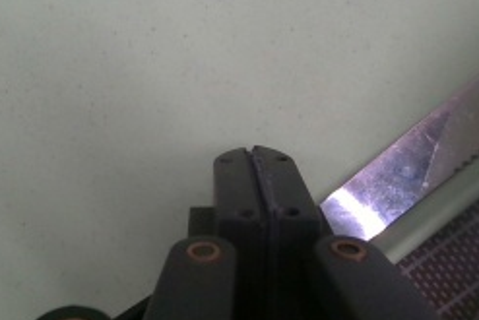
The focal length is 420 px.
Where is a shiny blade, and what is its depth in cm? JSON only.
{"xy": [472, 121], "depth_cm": 10.7}
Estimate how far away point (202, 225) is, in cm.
8.4
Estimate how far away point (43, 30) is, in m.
0.125
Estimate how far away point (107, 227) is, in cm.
11.8
